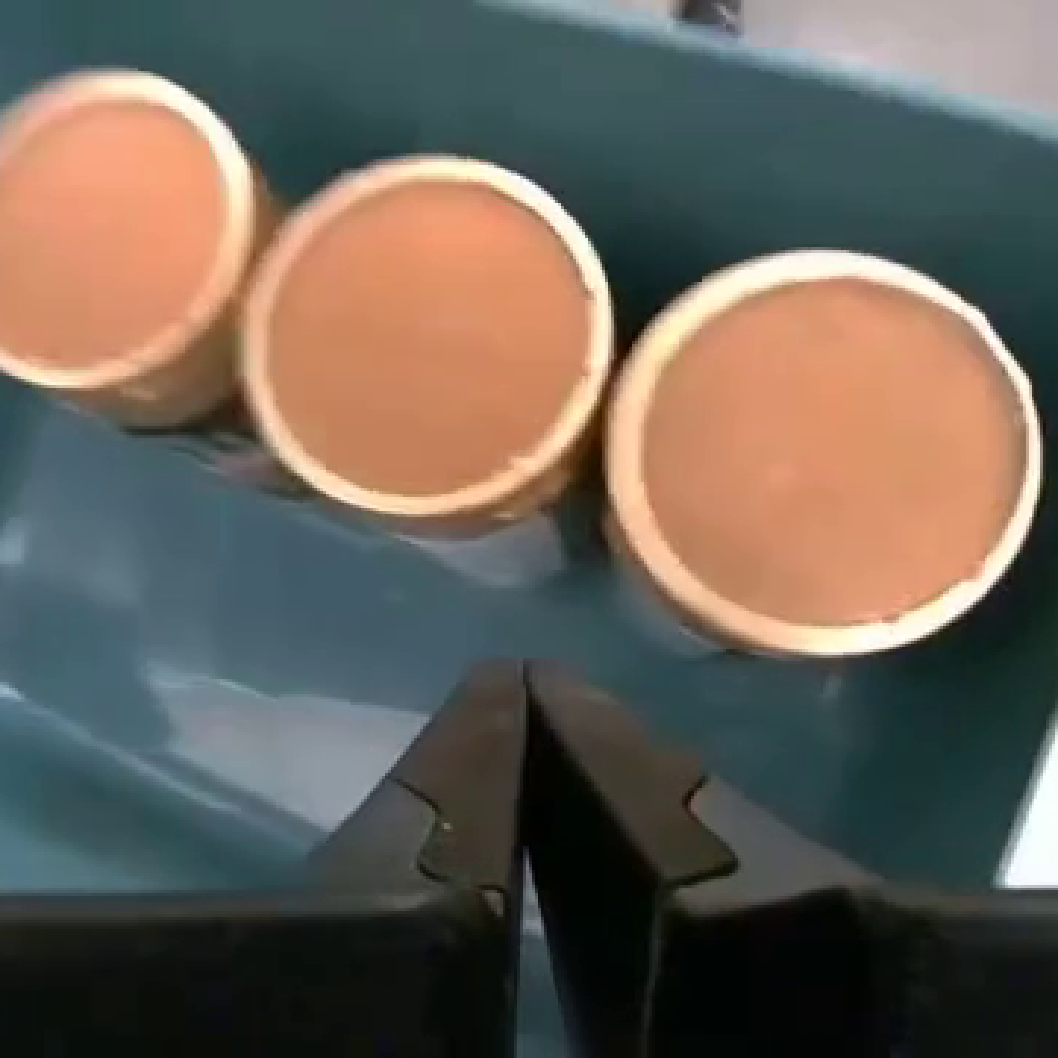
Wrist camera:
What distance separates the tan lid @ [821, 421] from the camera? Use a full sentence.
Seen from the camera, the tan lid @ [821, 421] lies at a depth of 136 millimetres.
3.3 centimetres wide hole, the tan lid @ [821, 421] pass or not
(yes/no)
no
